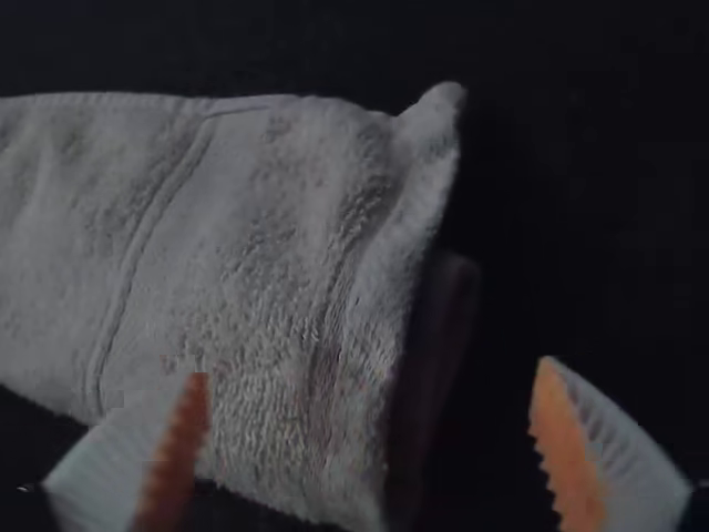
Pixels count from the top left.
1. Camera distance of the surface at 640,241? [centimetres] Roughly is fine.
14cm
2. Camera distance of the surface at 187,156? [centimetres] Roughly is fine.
18cm
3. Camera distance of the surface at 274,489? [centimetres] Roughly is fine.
13cm
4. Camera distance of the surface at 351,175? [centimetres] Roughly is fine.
14cm
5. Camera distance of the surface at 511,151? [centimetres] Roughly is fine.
16cm
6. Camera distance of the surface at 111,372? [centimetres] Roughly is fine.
15cm
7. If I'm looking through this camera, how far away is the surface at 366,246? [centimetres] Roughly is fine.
13cm
